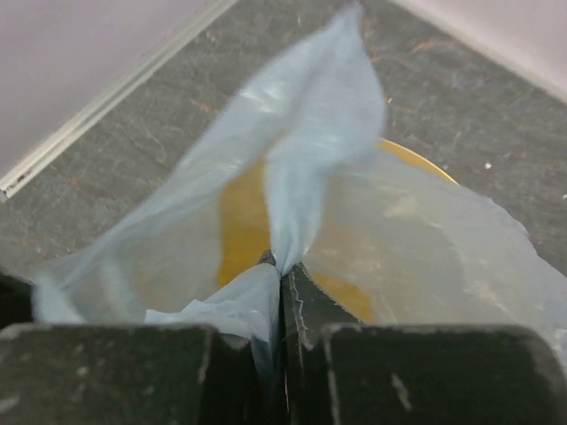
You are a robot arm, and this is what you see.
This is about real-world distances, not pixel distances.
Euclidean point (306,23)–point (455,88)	24.7cm
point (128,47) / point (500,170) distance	57.9cm
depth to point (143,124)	55.4cm
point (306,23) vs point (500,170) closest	point (500,170)
